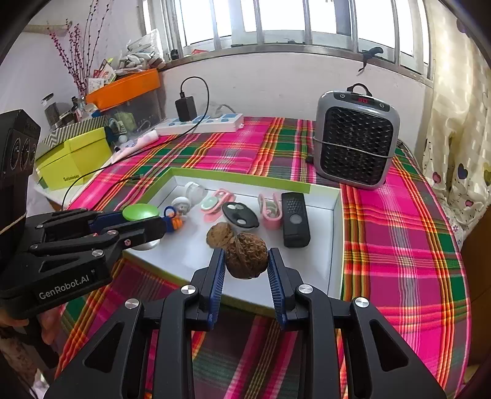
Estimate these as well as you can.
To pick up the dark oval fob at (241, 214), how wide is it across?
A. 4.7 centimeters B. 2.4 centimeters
A
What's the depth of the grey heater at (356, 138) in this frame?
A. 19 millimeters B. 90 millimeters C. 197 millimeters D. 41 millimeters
C
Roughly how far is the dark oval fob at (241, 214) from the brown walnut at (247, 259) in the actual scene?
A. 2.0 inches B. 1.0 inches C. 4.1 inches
C
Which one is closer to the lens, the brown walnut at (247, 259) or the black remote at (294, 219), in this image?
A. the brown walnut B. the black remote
A
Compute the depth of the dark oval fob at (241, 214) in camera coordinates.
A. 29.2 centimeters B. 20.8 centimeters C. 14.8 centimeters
B
